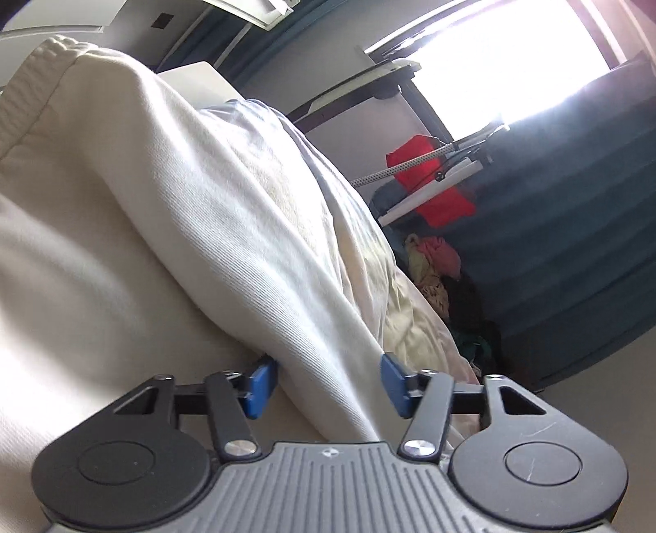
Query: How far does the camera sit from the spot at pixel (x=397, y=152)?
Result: about 117.6 cm
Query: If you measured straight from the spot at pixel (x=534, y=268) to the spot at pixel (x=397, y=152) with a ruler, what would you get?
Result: about 105.5 cm
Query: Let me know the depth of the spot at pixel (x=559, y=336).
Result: about 157.9 cm
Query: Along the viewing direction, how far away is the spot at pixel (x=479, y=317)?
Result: about 136.9 cm
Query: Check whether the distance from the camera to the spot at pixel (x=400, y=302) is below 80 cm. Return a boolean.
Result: true
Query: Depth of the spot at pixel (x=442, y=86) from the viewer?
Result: about 137.6 cm
